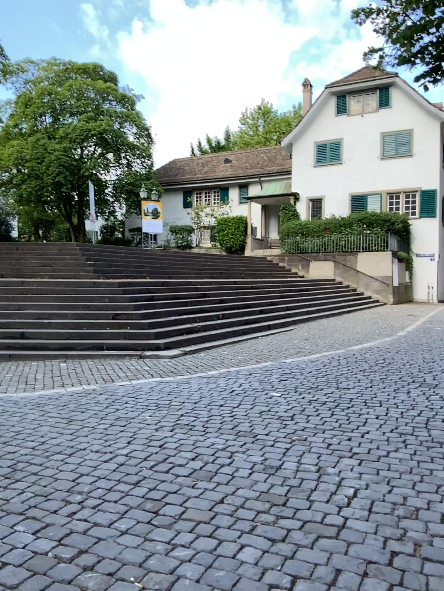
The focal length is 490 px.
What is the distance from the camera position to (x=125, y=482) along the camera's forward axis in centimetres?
331

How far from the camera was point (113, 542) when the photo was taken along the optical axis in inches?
102

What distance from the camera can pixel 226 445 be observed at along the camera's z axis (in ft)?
13.2

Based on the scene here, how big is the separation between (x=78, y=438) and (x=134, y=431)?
48cm

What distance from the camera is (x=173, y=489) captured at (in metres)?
3.19

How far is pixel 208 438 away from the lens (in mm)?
4215

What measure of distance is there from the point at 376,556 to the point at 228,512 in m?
0.86

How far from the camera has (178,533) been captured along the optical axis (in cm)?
266

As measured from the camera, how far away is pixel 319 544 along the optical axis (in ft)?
8.34

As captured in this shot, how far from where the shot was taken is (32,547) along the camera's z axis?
2.55 metres

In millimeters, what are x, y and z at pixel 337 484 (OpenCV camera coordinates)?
(757, 1263, 3236)

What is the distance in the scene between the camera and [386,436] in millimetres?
4117

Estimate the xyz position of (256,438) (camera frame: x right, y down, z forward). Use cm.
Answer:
(29, 124, 420)

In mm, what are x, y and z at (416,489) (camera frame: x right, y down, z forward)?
(1231, 1248, 3123)
